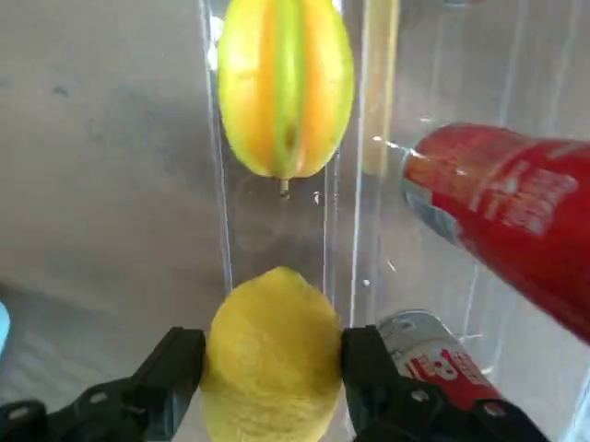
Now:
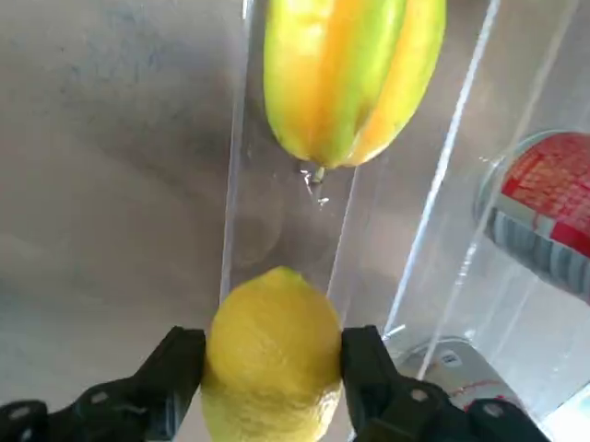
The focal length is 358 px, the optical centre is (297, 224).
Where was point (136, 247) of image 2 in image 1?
[154, 262]
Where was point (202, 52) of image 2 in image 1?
[184, 105]
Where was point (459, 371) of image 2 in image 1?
[412, 333]
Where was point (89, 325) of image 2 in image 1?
[125, 330]
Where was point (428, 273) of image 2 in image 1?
[411, 263]
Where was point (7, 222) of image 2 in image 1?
[58, 251]
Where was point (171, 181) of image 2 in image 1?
[175, 206]
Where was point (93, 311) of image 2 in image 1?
[127, 318]
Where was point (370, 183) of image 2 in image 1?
[339, 189]
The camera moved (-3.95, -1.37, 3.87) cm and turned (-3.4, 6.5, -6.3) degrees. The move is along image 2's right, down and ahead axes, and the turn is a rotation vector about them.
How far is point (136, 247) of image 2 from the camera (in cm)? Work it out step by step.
Same point in image 1: (154, 262)
Lens distortion: small
Without the rotation = (154, 262) rotated by (3.4, -6.5, 6.3) degrees = (103, 223)
Shift in x = 103 - 136 = -33 px
Pixels from centre = 103 - 297 = -194 px
Depth = (focal length * move right - pixels from centre * move ahead) / shift = (358 * (-3.95) - (-194) * 3.87) / (-33) = (-1414.1 - (-750.78)) / (-33) = -663.32 / (-33) = 20.1 cm
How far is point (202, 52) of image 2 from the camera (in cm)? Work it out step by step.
Same point in image 1: (184, 105)
Lens distortion: small
Without the rotation = (184, 105) rotated by (3.4, -6.5, 6.3) degrees = (150, 60)
Shift in x = 150 - 202 = -52 px
Pixels from centre = 150 - 297 = -147 px
Depth = (focal length * move right - pixels from centre * move ahead) / shift = (358 * (-3.95) - (-147) * 3.87) / (-52) = (-1414.1 - (-568.89)) / (-52) = -845.21 / (-52) = 16.3 cm
